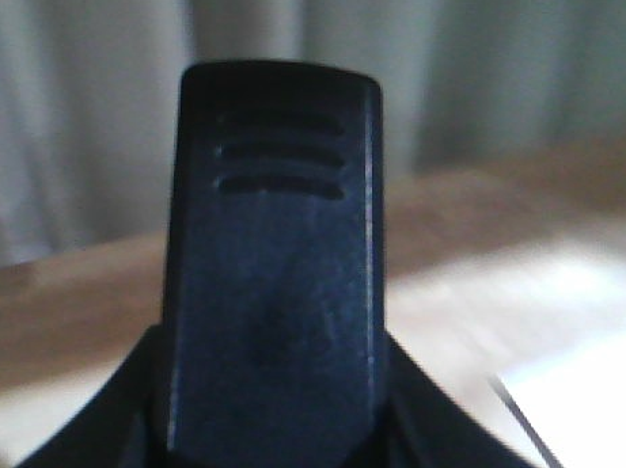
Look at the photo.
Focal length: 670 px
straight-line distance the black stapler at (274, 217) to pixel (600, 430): 0.293m
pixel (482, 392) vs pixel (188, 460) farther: pixel (482, 392)
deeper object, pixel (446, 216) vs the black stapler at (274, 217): pixel (446, 216)
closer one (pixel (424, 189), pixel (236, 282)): pixel (236, 282)
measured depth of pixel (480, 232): 0.436m
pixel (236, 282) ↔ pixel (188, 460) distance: 0.023m
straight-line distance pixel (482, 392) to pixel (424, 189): 0.171m
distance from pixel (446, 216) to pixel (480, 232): 0.025m
